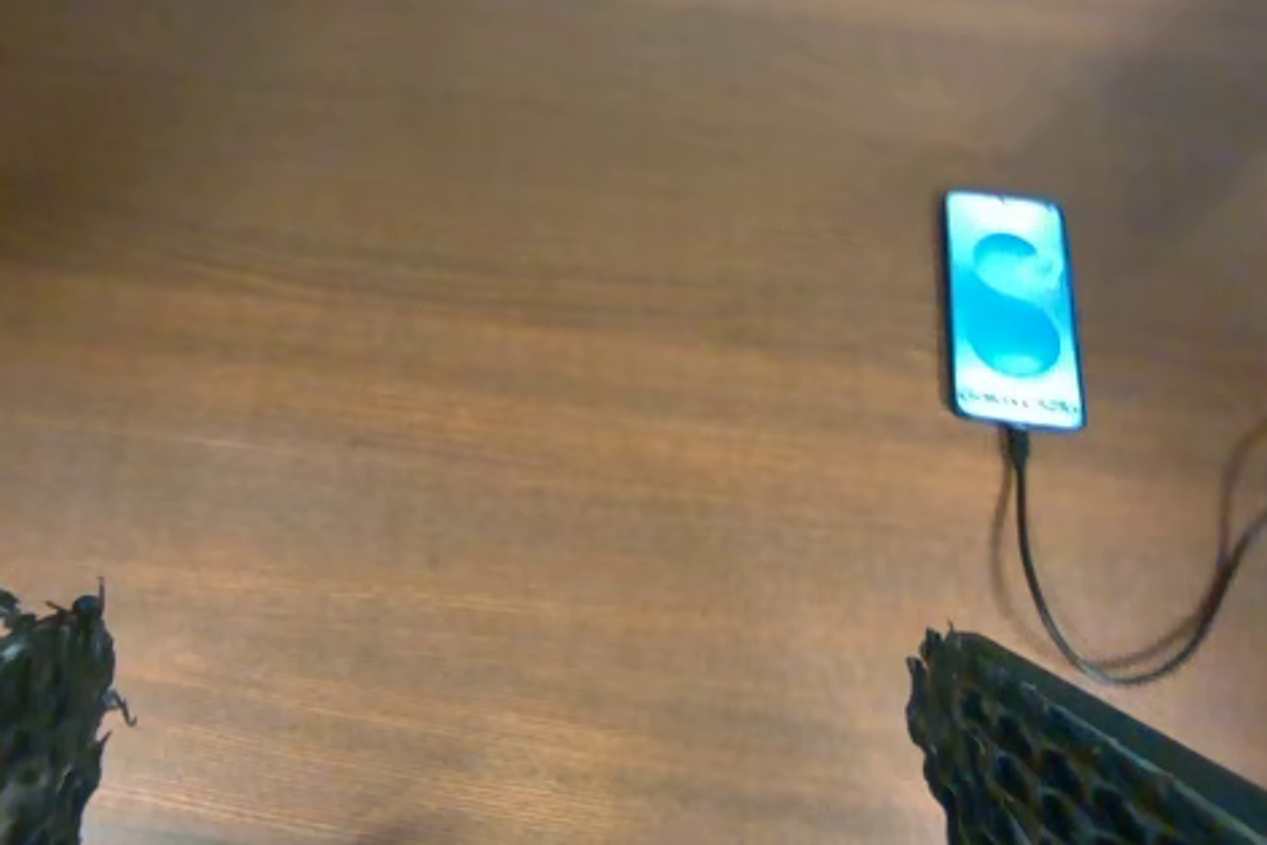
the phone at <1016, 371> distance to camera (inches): 20.4
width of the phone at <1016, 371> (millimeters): 80
